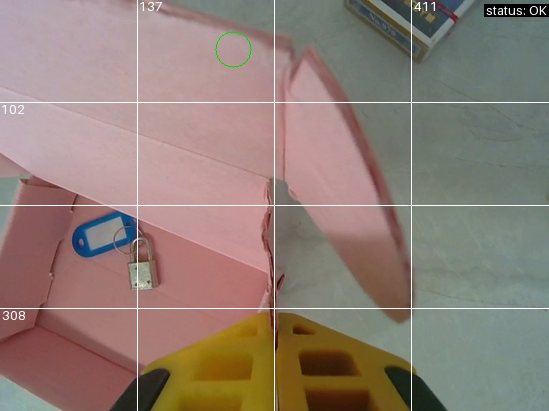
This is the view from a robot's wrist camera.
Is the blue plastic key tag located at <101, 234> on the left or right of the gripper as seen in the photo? left
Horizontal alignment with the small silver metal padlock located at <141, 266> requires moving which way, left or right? left
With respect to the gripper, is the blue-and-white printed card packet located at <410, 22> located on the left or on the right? right
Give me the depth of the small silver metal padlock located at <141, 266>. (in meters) 0.212 metres
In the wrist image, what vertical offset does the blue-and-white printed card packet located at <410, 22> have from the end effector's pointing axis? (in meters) up 0.082 metres
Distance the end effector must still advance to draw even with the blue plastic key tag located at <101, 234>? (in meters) 0.123 metres
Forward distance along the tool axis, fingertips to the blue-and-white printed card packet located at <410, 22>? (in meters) 0.131 metres
